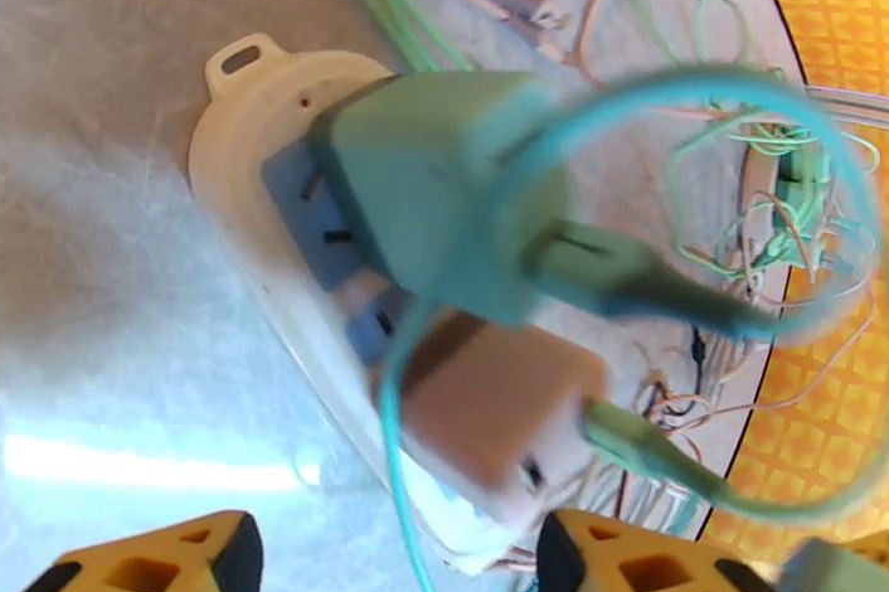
> Shifting my gaze from the teal adapter at pixel x=411, y=151 to the cream plastic power strip at pixel x=267, y=92 in this shot, do my eyes move right or left?
left
> Would denying that the teal adapter at pixel x=411, y=151 is to the right of the cream plastic power strip at pixel x=267, y=92 be a mistake?
yes
